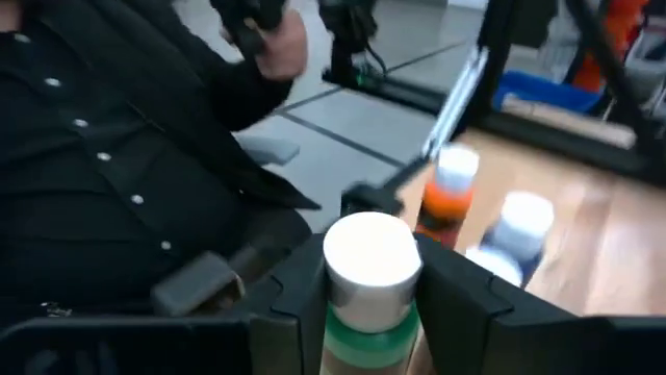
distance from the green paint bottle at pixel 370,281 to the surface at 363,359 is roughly 35 millimeters
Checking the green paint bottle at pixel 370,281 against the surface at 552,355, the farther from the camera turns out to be the green paint bottle at pixel 370,281.
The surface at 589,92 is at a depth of 1796 millimeters.
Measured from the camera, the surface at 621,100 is 367 millimeters away.
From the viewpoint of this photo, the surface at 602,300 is 248 millimeters away.
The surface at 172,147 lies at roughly 571 millimeters from the camera.
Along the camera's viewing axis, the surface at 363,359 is 106 millimeters out.
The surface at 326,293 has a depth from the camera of 91 millimeters.
